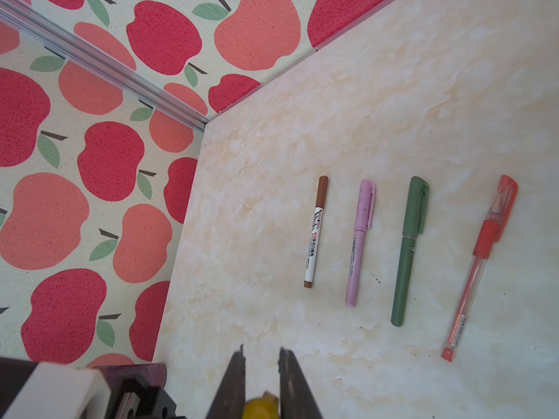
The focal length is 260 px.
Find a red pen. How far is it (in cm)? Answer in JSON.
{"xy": [498, 212], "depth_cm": 21.4}
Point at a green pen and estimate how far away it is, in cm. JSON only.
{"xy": [418, 185], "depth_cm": 26.3}
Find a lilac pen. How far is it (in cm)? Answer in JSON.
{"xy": [366, 201], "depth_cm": 30.2}
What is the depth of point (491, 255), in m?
0.22
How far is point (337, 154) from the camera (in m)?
0.36
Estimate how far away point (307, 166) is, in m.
0.40
